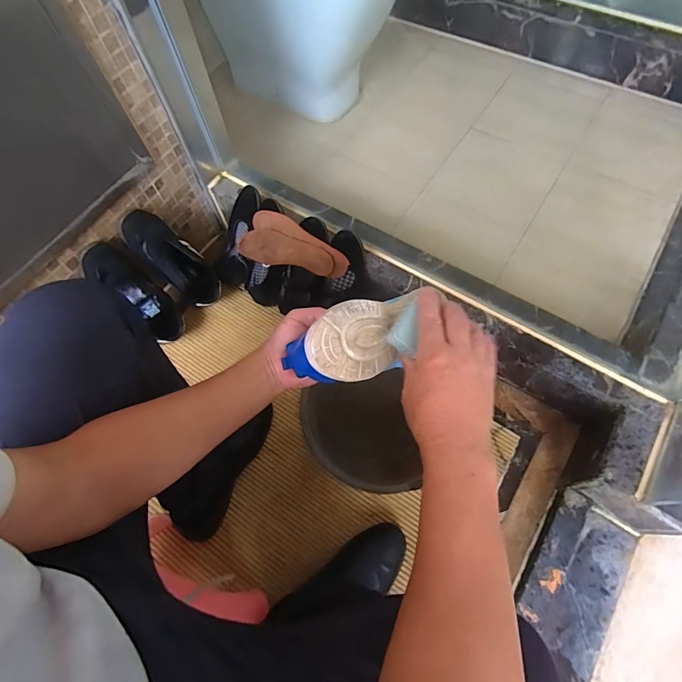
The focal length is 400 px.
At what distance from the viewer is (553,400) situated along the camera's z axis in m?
0.804

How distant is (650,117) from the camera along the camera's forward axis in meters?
1.219

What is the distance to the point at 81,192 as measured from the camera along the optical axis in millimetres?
748

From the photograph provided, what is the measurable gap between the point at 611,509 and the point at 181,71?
1.187m

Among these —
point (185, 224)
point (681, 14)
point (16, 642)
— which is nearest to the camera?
point (16, 642)

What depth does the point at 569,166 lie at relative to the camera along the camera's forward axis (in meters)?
1.137

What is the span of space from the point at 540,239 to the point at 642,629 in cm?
82.7

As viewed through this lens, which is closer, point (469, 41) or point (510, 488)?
point (510, 488)

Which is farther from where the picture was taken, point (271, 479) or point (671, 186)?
point (671, 186)

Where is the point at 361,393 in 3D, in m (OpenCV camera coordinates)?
(0.037, 0.096, 0.722)

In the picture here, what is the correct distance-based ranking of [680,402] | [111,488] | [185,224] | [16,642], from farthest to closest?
1. [185,224]
2. [680,402]
3. [111,488]
4. [16,642]

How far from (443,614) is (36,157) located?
0.867 metres

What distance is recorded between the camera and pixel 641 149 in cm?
116.6

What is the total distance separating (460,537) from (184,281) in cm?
78.6

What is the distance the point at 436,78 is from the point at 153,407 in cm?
138.8

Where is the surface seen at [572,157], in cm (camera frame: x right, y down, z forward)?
(67.4, -53.4, 115.2)

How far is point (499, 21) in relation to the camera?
4.361 ft

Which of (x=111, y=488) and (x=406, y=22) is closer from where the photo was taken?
(x=111, y=488)

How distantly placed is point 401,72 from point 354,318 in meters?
1.289

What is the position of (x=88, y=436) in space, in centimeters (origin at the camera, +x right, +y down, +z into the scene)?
(-25.8, 9.8, 40.5)

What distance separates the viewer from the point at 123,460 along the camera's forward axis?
406 mm

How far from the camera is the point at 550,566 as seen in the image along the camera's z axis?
26.61 inches

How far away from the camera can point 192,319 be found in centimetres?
97.9
